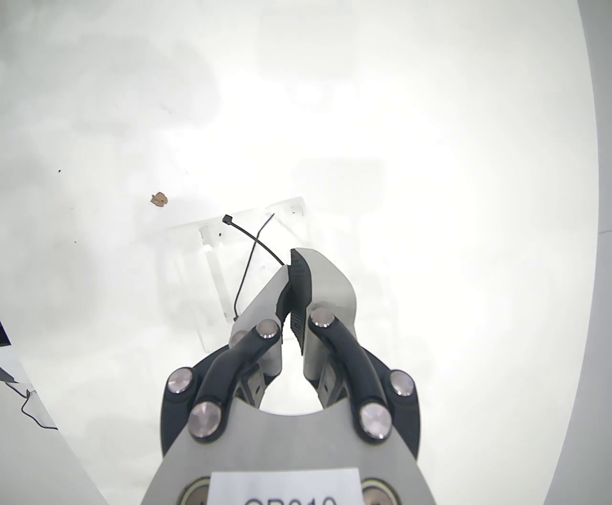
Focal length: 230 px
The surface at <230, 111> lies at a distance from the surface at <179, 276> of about 0.137 m.
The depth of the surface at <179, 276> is 0.197 m.
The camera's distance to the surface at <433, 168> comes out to 0.164 m.
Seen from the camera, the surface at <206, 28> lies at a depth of 0.156 m.
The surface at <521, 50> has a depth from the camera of 0.142 m.
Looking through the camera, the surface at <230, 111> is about 0.167 m away.
